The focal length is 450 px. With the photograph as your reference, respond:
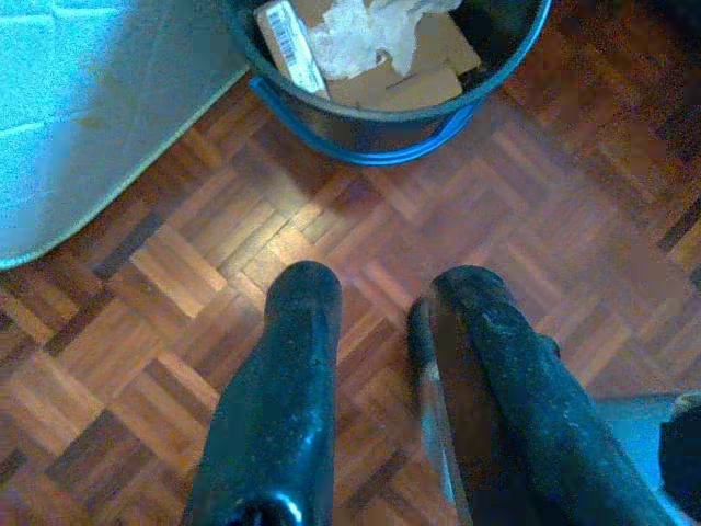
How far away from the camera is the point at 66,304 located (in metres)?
0.639

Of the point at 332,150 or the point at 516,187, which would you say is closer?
the point at 332,150

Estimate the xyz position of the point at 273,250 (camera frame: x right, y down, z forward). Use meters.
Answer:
(-0.118, -0.021, 0.653)

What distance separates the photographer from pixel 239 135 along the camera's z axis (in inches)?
25.59

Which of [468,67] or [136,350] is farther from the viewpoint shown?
[136,350]

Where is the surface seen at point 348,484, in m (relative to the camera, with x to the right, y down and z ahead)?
(-0.007, 0.317, 0.638)

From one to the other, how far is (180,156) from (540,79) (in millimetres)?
551

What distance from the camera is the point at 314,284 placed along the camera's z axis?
90 mm

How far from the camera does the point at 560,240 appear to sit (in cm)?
66.6

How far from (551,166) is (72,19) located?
2.014 ft

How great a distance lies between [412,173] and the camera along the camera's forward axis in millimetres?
660

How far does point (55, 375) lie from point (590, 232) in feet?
2.682

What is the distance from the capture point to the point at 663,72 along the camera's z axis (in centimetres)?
67.5

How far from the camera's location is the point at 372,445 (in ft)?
2.103

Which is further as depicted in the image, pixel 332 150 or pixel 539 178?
pixel 539 178

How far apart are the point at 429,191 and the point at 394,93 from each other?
7.69 inches

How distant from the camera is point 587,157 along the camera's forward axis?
2.196 ft

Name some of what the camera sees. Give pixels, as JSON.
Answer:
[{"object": "bin", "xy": [383, 136]}]
